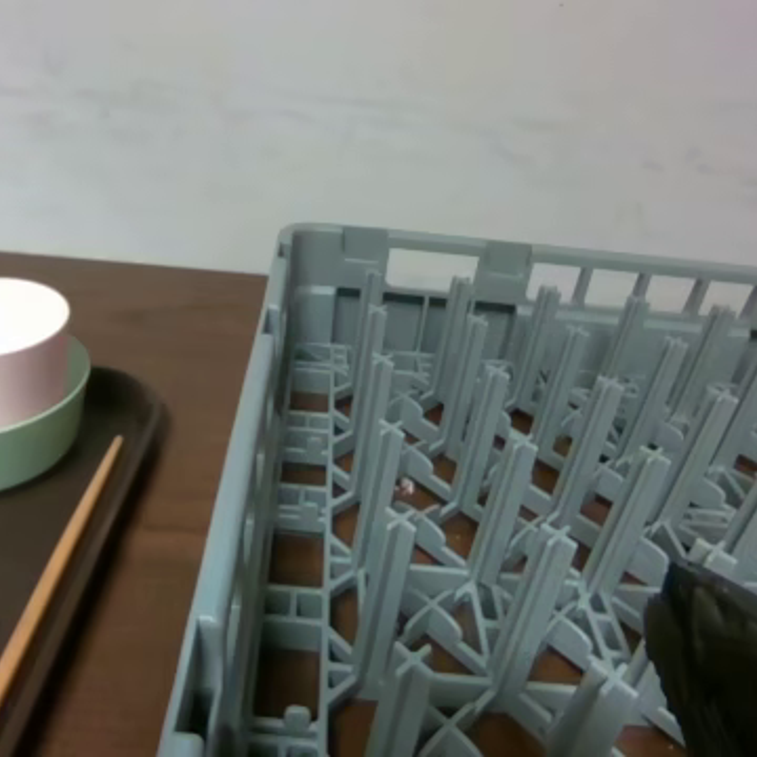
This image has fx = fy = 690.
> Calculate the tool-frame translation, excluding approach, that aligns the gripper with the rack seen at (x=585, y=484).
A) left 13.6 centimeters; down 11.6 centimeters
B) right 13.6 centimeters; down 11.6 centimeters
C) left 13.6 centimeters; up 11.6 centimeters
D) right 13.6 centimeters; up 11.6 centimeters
B) right 13.6 centimeters; down 11.6 centimeters
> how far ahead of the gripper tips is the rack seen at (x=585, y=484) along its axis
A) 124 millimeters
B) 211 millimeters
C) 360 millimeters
B) 211 millimeters
